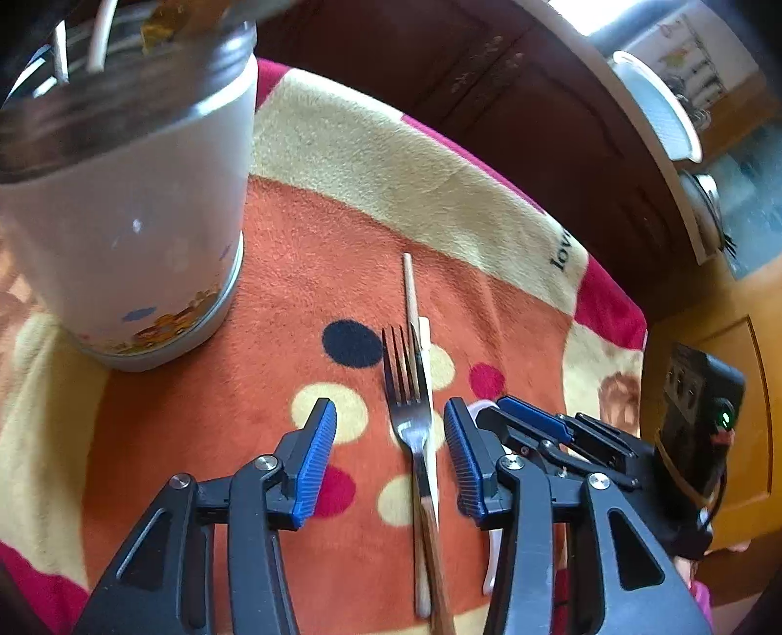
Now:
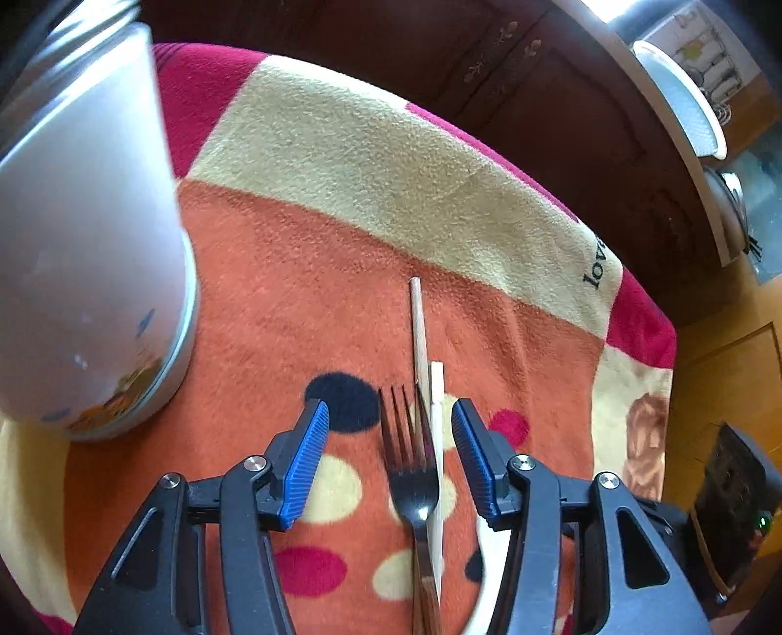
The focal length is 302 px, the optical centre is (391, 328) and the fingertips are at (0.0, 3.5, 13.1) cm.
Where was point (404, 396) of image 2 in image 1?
[400, 342]
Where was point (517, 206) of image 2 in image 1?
[490, 200]
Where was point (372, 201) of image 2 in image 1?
[374, 192]
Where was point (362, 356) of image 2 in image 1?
[367, 309]
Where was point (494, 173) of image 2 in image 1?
[471, 172]
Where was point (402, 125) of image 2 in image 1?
[399, 133]
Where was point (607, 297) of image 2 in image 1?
[573, 279]
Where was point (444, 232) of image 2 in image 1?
[430, 219]
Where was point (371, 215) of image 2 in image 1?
[373, 203]
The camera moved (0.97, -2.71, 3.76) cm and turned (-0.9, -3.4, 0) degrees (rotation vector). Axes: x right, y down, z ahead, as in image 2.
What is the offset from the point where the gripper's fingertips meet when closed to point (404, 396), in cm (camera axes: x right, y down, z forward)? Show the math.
Same point in image 1: (400, 342)
Lens distortion: small
With the camera's turn undone = (400, 342) rotated by (0.9, 3.4, 0) degrees = (418, 337)
Shift in y = 337 - 396 = -59 px
Pixels from centre = 337 - 328 = 9 px
Depth = (focal length × move down - pixels from centre × move ahead) / shift = (302 × (-2.71) - 9 × 3.76) / (-59) = (-818.42 - 33.84) / (-59) = -852.26 / (-59) = 14.4 cm
Right of the camera = (x - centre x) × depth / focal length = (404 - 391) × 14.4 / 302 = 0.6 cm
Down from the camera = (y - centre y) × depth / focal length = (396 - 328) × 14.4 / 302 = 3.2 cm
From the fingertips = (right, down, depth) - fingertips = (0.6, 3.2, 14.4) - (0.0, 3.5, 13.1) = (0.6, -0.3, 1.3) cm
Between the fingers? maybe
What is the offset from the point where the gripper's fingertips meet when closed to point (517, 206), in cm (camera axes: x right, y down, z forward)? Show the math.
Same point in image 1: (490, 200)
Lens distortion: too large to triangulate
Estimated depth ≈ 17.8 cm
Right of the camera ≈ 8.5 cm
Down from the camera ≈ -8.2 cm
From the fingertips = (right, down, depth) - fingertips = (8.5, -8.2, 17.8) - (0.0, 3.5, 13.1) = (8.5, -11.7, 4.7) cm
Between the fingers? no
